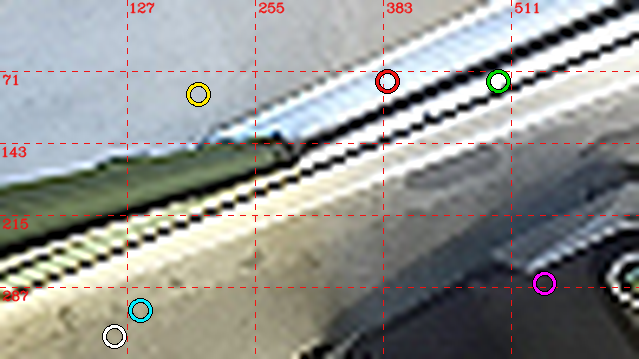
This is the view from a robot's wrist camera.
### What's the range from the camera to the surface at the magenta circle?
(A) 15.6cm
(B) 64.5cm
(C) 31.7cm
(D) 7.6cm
(B)

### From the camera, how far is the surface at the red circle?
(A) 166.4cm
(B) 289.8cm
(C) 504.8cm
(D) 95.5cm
(D)

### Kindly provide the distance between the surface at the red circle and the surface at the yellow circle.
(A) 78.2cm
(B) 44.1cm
(B)

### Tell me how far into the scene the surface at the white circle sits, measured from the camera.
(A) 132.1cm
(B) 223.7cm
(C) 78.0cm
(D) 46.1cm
(A)

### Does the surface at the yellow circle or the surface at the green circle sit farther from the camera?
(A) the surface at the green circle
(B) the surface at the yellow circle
(B)

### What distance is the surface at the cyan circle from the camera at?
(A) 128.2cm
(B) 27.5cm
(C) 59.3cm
(A)

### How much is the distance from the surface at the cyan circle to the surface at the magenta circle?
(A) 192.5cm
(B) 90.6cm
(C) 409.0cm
(B)

